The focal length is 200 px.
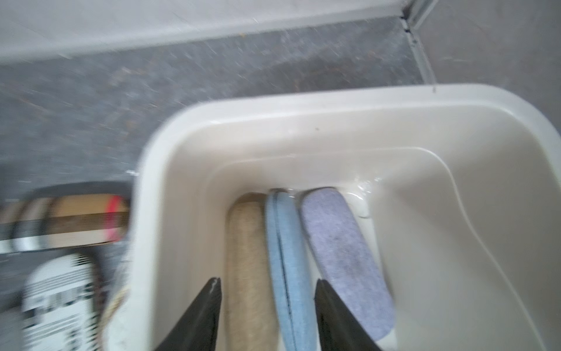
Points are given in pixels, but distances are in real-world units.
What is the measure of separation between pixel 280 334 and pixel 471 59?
45.4cm

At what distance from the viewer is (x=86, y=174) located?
27.7 centimetres

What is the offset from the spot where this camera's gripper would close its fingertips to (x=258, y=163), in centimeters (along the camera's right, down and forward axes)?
(-1.0, -6.0, 6.5)

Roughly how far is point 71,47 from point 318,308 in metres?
0.502

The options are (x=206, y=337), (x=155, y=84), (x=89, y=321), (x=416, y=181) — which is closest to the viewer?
(x=206, y=337)

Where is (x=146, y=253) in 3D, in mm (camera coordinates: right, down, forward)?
(-57, 33, 90)

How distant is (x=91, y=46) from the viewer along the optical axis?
329 mm

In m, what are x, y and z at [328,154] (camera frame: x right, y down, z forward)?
(0.048, -0.016, 0.162)

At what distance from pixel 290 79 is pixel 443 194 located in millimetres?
248

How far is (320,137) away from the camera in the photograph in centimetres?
13.6

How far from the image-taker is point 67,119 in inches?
11.70

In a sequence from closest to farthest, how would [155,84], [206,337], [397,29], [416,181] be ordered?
1. [206,337]
2. [416,181]
3. [155,84]
4. [397,29]

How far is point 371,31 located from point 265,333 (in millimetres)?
438

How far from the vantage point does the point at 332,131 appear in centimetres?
13.0

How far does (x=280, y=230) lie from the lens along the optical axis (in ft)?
0.647

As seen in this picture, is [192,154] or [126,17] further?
[126,17]

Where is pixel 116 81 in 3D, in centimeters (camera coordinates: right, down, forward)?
(-24.5, -14.1, 31.3)

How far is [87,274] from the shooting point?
227mm

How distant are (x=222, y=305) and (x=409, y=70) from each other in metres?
0.411

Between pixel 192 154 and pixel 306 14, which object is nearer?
pixel 192 154

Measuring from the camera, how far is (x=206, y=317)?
74 millimetres

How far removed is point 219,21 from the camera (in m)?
0.336

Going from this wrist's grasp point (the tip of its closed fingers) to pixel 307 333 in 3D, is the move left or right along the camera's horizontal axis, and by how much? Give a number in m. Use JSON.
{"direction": "right", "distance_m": 0.035}

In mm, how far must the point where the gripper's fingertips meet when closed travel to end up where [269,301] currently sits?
111

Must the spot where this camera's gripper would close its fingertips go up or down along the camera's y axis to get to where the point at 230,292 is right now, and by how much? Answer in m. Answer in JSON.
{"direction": "down", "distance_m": 0.054}

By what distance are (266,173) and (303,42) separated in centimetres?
26.2

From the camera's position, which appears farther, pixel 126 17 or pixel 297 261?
pixel 126 17
